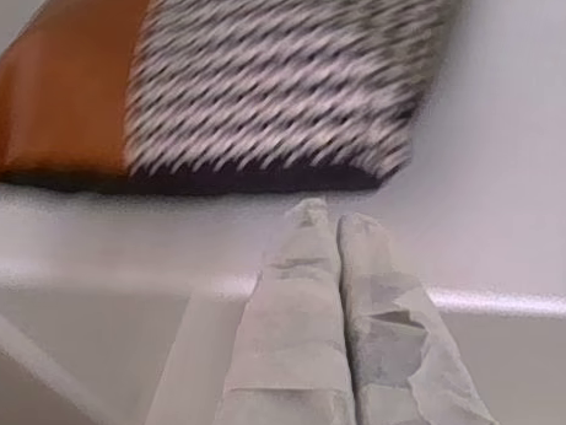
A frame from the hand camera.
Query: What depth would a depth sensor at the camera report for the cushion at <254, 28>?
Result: 578mm
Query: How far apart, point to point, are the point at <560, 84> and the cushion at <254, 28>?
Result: 245mm
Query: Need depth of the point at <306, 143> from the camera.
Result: 547mm
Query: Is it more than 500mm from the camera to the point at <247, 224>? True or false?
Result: True
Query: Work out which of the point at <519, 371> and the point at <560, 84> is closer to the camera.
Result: The point at <560, 84>
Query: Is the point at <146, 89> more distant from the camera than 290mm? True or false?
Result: True
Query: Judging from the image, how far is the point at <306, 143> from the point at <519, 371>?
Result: 578mm
